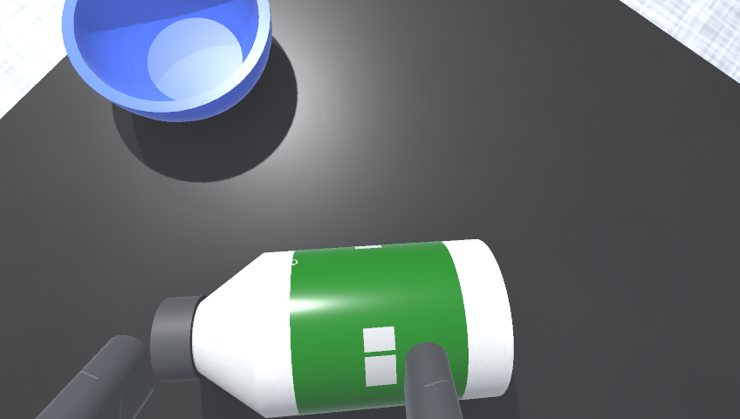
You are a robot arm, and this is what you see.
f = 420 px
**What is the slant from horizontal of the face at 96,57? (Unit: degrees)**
77

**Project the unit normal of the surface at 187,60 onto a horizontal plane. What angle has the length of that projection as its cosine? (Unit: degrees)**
90

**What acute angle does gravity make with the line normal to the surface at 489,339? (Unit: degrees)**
9

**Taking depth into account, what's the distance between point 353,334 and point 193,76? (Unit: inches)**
5.9

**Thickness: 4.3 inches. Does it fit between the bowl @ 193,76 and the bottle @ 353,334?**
no

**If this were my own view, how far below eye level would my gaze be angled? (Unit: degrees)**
79

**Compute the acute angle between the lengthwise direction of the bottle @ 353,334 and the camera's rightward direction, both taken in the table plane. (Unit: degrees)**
4

